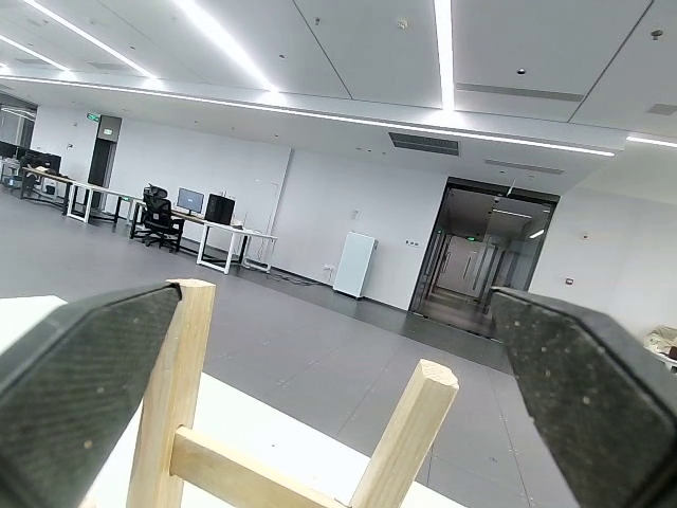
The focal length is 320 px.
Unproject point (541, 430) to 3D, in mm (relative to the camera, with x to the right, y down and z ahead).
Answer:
(44, 34, 69)

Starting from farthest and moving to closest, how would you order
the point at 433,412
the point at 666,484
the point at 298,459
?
the point at 298,459 > the point at 433,412 > the point at 666,484

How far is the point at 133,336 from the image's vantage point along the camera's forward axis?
7.3 cm

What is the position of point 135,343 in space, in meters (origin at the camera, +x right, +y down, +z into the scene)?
(-0.046, 0.016, 0.073)

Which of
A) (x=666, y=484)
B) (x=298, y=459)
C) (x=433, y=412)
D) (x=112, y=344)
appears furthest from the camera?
(x=298, y=459)

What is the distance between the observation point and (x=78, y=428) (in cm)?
5.7

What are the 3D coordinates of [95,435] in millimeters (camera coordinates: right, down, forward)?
(-46, 31, 61)

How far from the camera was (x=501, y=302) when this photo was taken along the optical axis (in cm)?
8.8

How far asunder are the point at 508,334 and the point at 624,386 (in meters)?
0.033

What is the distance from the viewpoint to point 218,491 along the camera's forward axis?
6.84 inches

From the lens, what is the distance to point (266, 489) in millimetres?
169

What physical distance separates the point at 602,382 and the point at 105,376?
9.2 cm

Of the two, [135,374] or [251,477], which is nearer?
[135,374]

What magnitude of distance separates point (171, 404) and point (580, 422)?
0.623 ft

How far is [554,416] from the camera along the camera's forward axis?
2.56 inches

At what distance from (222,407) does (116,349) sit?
1.479ft

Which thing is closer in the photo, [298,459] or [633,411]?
[633,411]

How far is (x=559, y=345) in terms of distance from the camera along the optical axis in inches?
2.56

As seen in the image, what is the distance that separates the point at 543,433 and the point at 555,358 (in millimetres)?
17

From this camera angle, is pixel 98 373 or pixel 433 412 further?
pixel 433 412

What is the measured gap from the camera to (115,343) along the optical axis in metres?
0.066

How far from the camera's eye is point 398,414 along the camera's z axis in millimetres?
159

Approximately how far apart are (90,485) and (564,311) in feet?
0.324
